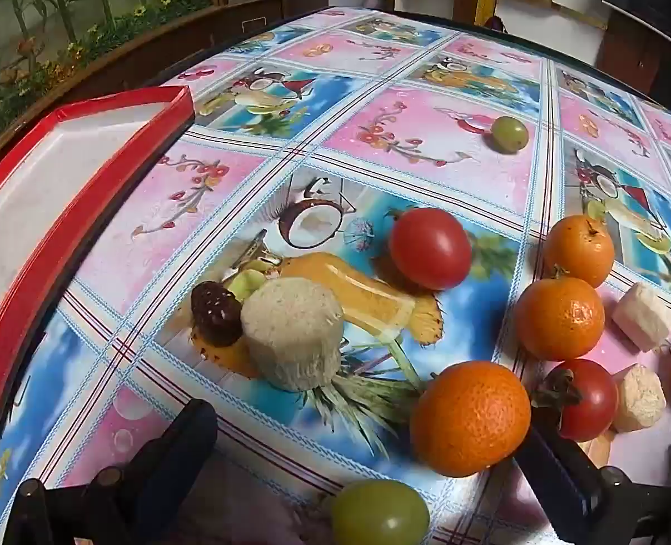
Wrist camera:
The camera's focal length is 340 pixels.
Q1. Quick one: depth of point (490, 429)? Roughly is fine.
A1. 7 cm

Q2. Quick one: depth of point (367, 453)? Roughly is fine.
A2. 10 cm

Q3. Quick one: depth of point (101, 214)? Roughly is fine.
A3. 16 cm

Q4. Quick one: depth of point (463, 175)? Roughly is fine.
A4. 19 cm

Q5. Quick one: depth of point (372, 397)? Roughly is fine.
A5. 11 cm

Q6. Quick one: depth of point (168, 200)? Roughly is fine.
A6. 19 cm

